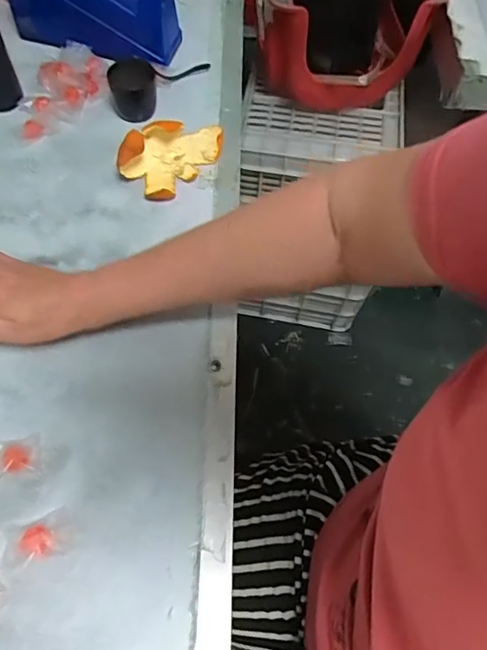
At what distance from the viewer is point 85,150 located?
0.556m

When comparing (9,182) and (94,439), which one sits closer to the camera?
(94,439)

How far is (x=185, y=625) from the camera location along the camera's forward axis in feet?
1.174

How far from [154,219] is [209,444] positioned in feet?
0.776

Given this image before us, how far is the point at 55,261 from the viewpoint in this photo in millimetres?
500

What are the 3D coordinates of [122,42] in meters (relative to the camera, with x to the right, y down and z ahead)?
(-0.150, -0.351, 0.616)

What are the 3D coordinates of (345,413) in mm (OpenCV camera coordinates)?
(223, 195, 1088)

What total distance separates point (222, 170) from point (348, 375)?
2.302ft

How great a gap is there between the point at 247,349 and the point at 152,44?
67.3cm

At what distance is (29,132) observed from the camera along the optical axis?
56.1 centimetres

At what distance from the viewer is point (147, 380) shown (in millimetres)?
440

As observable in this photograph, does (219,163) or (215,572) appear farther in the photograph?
(219,163)

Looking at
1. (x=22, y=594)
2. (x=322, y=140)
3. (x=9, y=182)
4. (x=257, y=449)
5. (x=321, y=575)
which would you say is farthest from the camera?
(x=257, y=449)

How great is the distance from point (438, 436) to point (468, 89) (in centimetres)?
56.9

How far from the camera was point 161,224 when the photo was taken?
508 millimetres

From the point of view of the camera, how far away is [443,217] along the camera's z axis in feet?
0.836

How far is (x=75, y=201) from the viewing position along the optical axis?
0.519 m

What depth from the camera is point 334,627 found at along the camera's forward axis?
0.357m

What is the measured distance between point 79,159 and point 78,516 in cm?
37.3

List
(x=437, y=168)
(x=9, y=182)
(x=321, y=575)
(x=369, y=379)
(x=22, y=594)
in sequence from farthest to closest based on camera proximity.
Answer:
(x=369, y=379) > (x=9, y=182) > (x=321, y=575) > (x=22, y=594) > (x=437, y=168)

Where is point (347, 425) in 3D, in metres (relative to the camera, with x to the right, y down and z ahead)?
(0.224, 0.216, 1.064)

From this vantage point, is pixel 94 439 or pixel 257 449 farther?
pixel 257 449

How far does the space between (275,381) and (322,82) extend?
24.10 inches
